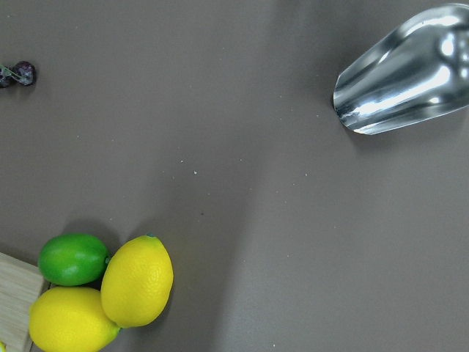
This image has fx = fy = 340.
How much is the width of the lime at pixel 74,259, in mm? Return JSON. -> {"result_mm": 66}
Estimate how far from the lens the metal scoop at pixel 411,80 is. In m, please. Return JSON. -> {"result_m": 0.327}
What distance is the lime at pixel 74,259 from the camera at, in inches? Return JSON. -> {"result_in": 13.1}
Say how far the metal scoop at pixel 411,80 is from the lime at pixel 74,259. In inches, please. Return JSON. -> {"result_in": 14.7}
